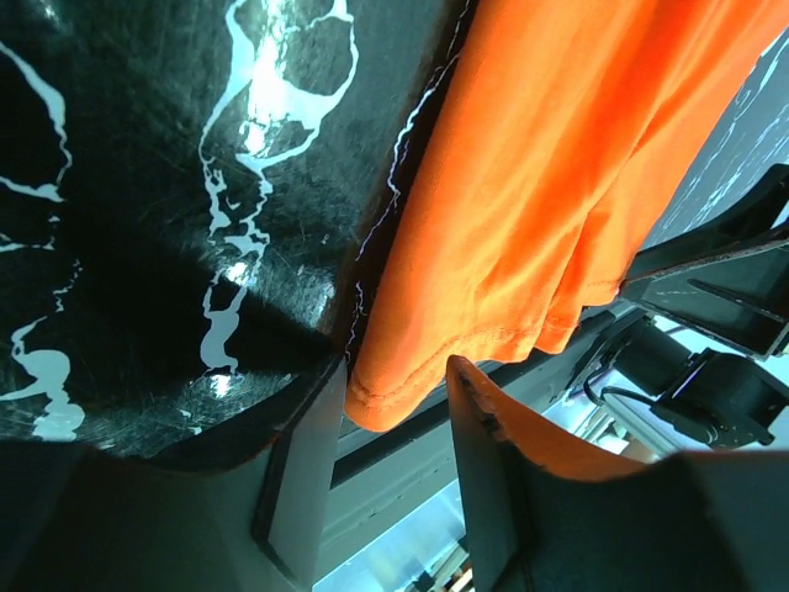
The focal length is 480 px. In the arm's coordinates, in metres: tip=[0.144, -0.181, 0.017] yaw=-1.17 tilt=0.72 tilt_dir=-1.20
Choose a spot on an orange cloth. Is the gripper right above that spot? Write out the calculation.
Orange cloth: at (584, 104)
Going straight down, the gripper lands at: (390, 362)
Gap right in the image ~ 0.083 m
Gap up in the image ~ 0.054 m
Image right, in the arm's axes = (cos(yaw), sin(yaw)) = (cos(-1.17), sin(-1.17)) = (0.390, -0.921)
Image up, in the arm's axes = (-sin(yaw), cos(yaw)) = (0.921, 0.390)
Move = gap right * image right + gap up * image up = 0.083 * (0.390, -0.921) + 0.054 * (0.921, 0.390) = (0.082, -0.055) m
Target = tip + move = (0.144, -0.181) + (0.082, -0.055) = (0.226, -0.236) m
Distance to move = sqrt(0.082**2 + (-0.055)**2) = 0.099 m
Lined up (within 0.02 m)? 0.099 >= 0.02, so no
